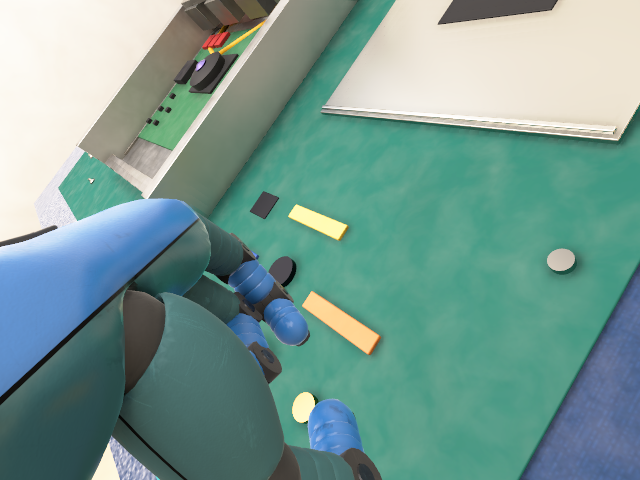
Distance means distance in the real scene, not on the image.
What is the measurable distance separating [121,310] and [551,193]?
0.439m

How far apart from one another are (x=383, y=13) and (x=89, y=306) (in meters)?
0.878

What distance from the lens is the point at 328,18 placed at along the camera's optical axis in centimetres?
87.6

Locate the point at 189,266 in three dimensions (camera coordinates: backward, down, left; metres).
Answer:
(-0.111, 0.007, 0.034)

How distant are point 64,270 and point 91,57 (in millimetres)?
3127

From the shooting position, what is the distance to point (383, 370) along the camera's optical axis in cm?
44.1

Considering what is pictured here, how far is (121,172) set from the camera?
3.922ft

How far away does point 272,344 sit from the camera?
56.1cm

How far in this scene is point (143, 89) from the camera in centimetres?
136.6

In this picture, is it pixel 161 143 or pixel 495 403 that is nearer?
pixel 495 403

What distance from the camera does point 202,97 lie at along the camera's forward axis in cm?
115.2

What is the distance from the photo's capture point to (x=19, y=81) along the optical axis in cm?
247.0

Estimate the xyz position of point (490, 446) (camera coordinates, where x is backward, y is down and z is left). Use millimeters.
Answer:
(-347, 168, -139)

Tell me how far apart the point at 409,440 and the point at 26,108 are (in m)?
2.967

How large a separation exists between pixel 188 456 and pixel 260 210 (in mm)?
665

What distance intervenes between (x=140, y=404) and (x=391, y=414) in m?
0.378

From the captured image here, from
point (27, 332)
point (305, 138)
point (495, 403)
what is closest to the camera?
point (27, 332)

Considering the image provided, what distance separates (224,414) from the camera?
3.25 inches

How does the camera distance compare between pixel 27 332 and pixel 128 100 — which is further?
pixel 128 100

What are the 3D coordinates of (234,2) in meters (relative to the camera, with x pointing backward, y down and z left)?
(-1.173, -0.654, 0.236)

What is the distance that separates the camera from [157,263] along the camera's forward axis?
9.6 centimetres

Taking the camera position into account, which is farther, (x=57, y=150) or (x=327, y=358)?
(x=57, y=150)

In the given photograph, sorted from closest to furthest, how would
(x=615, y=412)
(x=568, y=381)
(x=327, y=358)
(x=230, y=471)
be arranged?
(x=230, y=471)
(x=615, y=412)
(x=568, y=381)
(x=327, y=358)
